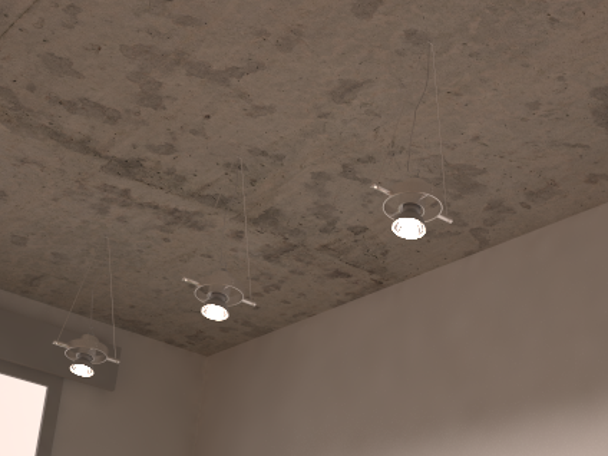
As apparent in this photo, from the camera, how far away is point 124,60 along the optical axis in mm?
3274

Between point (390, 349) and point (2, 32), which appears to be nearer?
point (2, 32)

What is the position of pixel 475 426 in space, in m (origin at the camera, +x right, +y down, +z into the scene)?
(0.51, 0.58, 3.73)

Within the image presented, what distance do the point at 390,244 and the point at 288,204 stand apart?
0.38 metres

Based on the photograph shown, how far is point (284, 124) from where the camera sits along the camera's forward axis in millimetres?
3445

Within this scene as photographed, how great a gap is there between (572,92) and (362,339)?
1523mm

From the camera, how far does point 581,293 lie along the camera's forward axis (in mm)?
3548

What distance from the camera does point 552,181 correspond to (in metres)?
3.53

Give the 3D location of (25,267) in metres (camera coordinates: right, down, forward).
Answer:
(-0.99, 0.15, 4.63)

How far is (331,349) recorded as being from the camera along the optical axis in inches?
178

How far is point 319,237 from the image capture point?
407cm

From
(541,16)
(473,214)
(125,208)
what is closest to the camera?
(541,16)

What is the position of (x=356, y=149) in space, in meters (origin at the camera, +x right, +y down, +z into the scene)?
(0.14, -0.21, 3.52)

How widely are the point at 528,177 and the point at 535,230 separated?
0.33 meters

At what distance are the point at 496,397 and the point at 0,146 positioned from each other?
5.24 ft

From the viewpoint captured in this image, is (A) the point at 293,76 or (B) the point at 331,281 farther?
(B) the point at 331,281

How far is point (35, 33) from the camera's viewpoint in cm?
322

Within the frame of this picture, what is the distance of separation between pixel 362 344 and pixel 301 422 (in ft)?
1.29

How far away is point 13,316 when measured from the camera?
4.82 m

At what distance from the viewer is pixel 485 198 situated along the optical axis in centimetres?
367

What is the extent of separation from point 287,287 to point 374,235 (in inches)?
23.2

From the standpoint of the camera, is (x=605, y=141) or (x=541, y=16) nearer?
(x=541, y=16)

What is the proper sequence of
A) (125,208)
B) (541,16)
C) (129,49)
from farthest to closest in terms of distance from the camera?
(125,208)
(129,49)
(541,16)
